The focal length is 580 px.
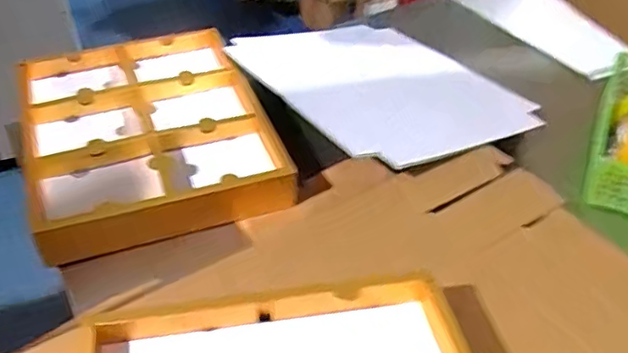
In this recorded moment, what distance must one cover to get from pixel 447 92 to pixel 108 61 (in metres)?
0.612

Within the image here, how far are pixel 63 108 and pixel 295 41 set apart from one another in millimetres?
453

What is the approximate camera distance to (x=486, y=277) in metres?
0.772

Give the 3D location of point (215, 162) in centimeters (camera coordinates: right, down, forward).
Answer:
(-15.8, -2.3, 92.3)

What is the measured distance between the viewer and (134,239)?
2.705 feet

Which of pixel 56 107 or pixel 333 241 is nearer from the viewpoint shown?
pixel 333 241

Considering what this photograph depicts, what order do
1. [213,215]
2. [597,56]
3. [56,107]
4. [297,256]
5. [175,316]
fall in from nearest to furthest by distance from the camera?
[175,316] < [297,256] < [213,215] < [56,107] < [597,56]

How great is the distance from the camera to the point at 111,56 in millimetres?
1103

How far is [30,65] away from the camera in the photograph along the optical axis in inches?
39.24

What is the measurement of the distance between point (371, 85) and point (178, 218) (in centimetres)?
41.5

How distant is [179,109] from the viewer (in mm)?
997

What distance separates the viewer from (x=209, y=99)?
40.27 inches

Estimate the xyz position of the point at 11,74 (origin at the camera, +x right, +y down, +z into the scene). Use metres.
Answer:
(-0.590, -0.200, 1.088)

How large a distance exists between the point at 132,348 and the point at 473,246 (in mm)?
457

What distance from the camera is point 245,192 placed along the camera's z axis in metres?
0.855

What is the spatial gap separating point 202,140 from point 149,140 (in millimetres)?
86

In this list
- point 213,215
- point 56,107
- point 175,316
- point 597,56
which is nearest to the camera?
point 175,316

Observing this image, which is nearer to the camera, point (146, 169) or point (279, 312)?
point (279, 312)

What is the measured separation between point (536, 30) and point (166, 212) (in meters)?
1.291

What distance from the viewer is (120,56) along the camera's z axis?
110.7cm

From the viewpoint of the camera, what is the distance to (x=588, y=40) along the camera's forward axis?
5.482 feet

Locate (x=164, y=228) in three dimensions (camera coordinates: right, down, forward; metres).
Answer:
(-0.217, 0.076, 0.832)

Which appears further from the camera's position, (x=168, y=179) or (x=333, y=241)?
(x=168, y=179)
